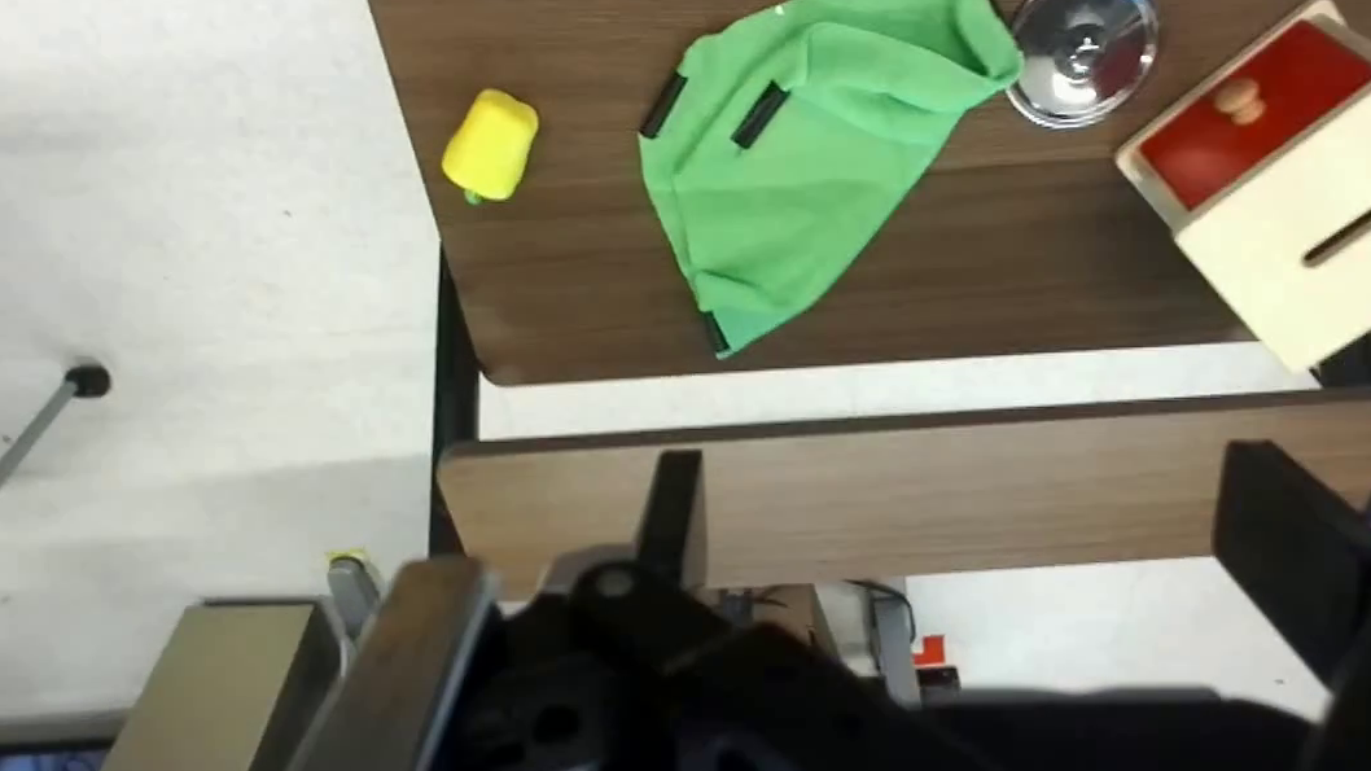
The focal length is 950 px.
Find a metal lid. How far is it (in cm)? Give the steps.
Position in the image: (1073, 52)
Endpoints: (1016, 45), (1156, 53)
Size in the image = √((1156 − 1016)² + (53 − 45)²) = 140 px
Real size ≈ 8.3 cm
Depth = focal length × real size / size in the image = 950 × 8.3 / 140 = 56.3 cm
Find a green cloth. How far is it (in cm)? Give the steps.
Position in the image: (793, 169)
Endpoints: (661, 223), (1016, 49)
Size in the image = √((1016 − 661)² + (223 − 49)²) = 395 px
Real size ≈ 24.2 cm
Depth = focal length × real size / size in the image = 950 × 24.2 / 395 = 58.2 cm
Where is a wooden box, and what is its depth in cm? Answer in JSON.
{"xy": [1337, 169], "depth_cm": 48.9}
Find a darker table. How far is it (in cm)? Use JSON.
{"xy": [976, 259], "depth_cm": 64.8}
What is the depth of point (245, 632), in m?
1.77
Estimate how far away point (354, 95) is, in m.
1.22
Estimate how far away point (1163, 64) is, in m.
0.56
